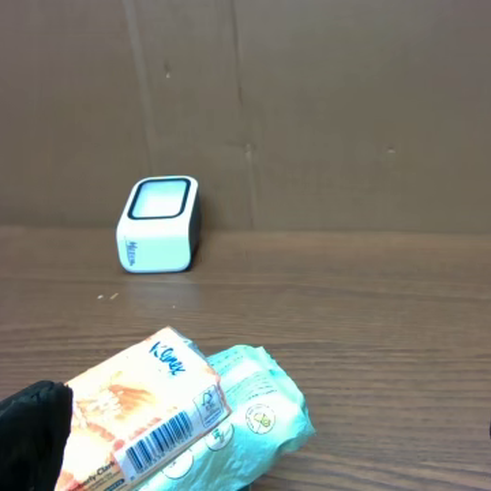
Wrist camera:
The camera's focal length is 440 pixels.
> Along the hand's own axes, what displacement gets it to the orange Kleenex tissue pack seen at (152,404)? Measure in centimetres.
In the end effector's frame, the offset from the fingertips to the orange Kleenex tissue pack seen at (152,404) is 5.3 centimeters to the left, 6.1 centimeters down and 6.2 centimeters forward.
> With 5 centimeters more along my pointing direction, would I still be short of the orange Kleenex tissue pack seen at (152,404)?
yes
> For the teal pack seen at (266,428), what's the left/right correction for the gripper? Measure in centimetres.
0.7 centimeters to the left to line up with the teal pack seen at (266,428).
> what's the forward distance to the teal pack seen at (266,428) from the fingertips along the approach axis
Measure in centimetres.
Close to 6.6 centimeters.
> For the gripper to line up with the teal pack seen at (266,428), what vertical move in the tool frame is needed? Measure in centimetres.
7.8 centimeters down.
